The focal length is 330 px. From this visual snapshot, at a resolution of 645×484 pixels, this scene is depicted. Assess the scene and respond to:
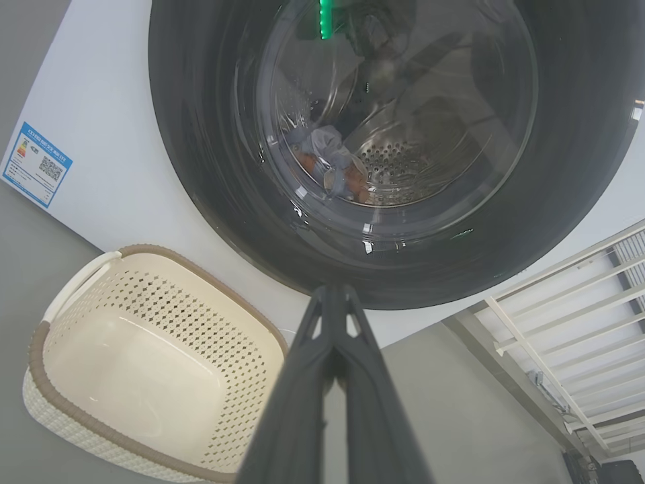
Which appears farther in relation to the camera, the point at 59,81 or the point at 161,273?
the point at 161,273

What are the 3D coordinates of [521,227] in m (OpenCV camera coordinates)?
(0.224, -0.016, 0.352)

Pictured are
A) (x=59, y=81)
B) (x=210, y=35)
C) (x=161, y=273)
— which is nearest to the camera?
(x=210, y=35)

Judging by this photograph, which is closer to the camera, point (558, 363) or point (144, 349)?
point (144, 349)

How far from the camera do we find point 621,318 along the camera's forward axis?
4.002ft

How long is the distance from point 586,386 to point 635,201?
5.102 ft

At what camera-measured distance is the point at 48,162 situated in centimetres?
41.8

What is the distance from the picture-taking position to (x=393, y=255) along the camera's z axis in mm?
412

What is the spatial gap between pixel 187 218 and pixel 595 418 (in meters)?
1.999

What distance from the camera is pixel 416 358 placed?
1.054 meters

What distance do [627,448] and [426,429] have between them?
1.435 metres

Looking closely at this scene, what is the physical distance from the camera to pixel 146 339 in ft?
1.640

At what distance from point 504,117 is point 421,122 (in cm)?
8.8

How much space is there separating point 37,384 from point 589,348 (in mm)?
1756

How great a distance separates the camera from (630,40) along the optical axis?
0.242 metres

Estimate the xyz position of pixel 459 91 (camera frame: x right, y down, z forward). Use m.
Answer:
(0.146, -0.160, 0.332)

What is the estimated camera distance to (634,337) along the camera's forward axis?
124.1cm

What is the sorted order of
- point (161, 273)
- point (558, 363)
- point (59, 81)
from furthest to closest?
point (558, 363) → point (161, 273) → point (59, 81)

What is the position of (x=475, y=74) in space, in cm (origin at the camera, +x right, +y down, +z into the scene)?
(15.5, -17.0, 31.5)

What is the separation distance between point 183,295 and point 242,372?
154 mm

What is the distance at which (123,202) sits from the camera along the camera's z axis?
436 mm

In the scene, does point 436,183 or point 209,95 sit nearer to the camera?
point 209,95

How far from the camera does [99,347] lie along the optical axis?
17.72 inches
